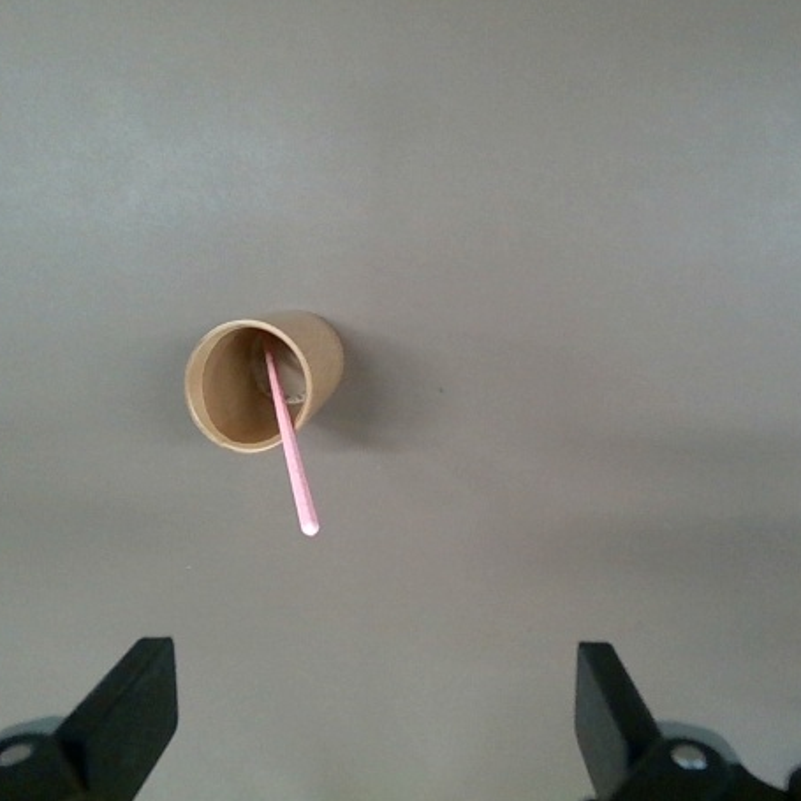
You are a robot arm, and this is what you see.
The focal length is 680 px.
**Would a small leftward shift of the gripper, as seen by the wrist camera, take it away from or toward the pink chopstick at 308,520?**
Toward.

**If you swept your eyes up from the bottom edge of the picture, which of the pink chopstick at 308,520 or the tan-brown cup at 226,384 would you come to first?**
The pink chopstick.

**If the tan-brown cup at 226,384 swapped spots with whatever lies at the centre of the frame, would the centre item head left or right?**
Left.

